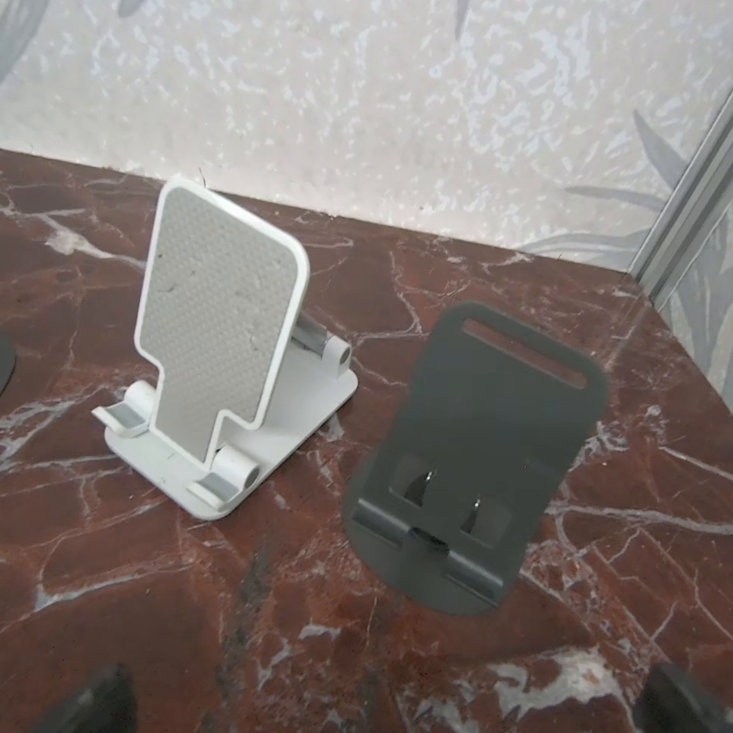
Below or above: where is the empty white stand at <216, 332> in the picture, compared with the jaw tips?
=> above
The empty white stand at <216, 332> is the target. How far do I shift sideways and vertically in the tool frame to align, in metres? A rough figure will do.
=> left by 0.06 m, up by 0.02 m
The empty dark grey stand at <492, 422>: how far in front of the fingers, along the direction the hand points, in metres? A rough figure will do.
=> 0.08 m
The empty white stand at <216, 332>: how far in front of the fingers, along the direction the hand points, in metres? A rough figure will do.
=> 0.11 m
